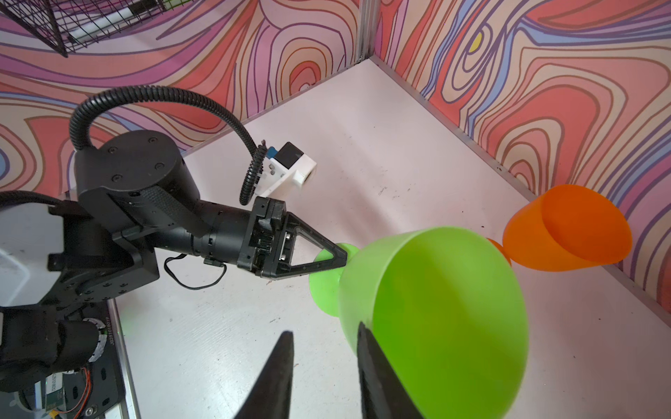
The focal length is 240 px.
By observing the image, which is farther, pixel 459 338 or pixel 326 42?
pixel 326 42

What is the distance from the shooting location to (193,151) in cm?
51.9

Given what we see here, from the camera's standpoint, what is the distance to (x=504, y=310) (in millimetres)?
119

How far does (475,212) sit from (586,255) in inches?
7.05

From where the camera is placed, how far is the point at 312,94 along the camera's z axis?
57.2cm

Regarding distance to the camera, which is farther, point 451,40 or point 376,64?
point 376,64

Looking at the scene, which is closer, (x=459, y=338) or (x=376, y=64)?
(x=459, y=338)

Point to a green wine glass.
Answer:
(435, 308)

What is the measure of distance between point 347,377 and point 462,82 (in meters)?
0.548

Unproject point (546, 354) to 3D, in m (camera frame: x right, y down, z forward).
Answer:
(0.323, 0.195, 0.337)

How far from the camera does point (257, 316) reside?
14.81 inches

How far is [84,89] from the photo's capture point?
1.306ft

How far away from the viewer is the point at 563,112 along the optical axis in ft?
1.207

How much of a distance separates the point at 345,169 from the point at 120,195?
374 millimetres

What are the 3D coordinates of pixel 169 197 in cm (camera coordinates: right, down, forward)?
(-11.7, -0.9, 18.2)

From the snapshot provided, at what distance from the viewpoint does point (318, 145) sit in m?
0.508

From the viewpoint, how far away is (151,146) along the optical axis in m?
0.184

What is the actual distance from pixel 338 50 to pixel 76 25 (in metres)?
0.516
